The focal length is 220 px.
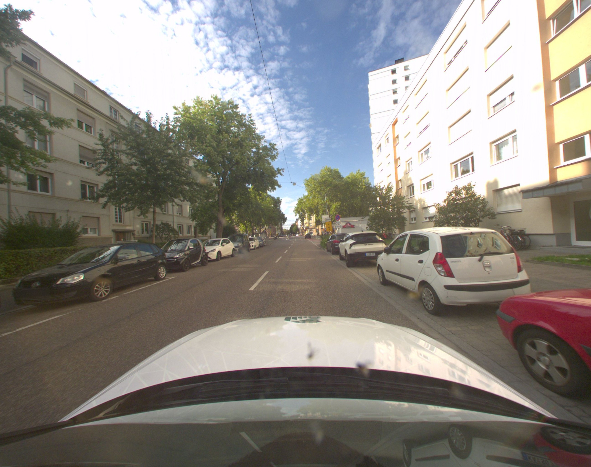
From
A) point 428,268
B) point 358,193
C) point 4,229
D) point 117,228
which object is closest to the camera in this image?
point 428,268

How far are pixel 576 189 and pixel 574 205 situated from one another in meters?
2.79

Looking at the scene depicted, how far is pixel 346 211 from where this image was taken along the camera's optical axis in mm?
56273

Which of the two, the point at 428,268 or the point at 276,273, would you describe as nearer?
the point at 428,268

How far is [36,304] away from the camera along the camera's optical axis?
541 centimetres

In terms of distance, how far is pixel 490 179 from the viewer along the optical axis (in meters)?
13.1

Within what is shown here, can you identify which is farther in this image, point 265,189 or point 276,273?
point 265,189

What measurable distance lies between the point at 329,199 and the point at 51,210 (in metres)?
45.2

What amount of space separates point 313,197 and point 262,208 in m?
23.7

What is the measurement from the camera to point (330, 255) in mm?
16017

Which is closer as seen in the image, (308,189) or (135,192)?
(135,192)

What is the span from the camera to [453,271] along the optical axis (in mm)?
3735

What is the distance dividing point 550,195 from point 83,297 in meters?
16.7

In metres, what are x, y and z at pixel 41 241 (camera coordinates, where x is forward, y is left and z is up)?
(11.86, 13.85, -0.48)

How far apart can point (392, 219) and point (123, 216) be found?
2788 cm

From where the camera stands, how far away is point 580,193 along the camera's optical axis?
906cm

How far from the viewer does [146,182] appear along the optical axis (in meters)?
15.0

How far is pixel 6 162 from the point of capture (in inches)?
264

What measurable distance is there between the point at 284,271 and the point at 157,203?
1149 cm

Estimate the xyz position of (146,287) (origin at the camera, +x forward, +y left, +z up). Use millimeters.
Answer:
(7044, 4863, -1737)

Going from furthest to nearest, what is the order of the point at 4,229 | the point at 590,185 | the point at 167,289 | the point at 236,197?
the point at 236,197
the point at 4,229
the point at 590,185
the point at 167,289

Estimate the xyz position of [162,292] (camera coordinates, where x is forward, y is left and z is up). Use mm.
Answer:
(6137, 3792, -1656)

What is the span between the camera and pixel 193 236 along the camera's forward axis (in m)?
37.5
